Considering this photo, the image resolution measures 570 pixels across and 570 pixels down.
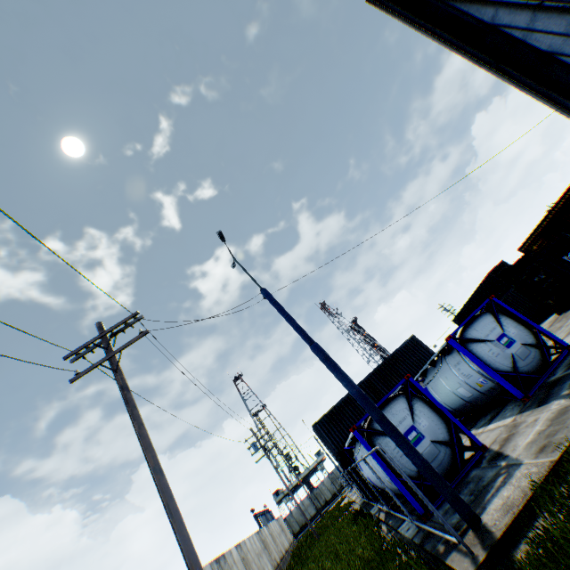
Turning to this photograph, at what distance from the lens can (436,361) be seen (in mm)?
13609

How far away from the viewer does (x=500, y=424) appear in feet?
31.9

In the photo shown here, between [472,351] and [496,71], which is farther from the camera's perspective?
[472,351]

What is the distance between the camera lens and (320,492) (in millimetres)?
50812

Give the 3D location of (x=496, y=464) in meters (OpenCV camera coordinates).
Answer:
(5.48, 4.65, 7.39)

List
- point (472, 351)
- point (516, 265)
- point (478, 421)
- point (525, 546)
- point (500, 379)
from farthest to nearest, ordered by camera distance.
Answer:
1. point (516, 265)
2. point (478, 421)
3. point (472, 351)
4. point (500, 379)
5. point (525, 546)

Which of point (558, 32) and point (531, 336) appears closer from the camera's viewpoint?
point (558, 32)

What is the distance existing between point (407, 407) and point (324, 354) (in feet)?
14.2

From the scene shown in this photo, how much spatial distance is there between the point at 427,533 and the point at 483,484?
192 centimetres

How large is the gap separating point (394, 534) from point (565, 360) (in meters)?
8.22

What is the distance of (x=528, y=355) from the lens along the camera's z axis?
1041cm

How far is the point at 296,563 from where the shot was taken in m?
21.9

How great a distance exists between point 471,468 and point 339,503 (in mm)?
35410

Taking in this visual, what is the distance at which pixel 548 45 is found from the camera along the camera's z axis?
277 inches

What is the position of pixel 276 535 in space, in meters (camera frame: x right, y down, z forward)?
(-0.86, 25.59, 29.09)

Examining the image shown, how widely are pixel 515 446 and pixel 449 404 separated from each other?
720 cm

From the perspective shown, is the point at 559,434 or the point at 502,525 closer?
the point at 502,525

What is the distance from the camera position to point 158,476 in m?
6.34

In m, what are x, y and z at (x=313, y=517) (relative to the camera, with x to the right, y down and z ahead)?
(4.82, 39.89, 49.00)

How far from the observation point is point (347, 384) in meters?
7.61

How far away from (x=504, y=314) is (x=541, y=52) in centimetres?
866

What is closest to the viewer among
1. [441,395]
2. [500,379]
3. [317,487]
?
[500,379]

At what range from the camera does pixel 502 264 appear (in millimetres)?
33000
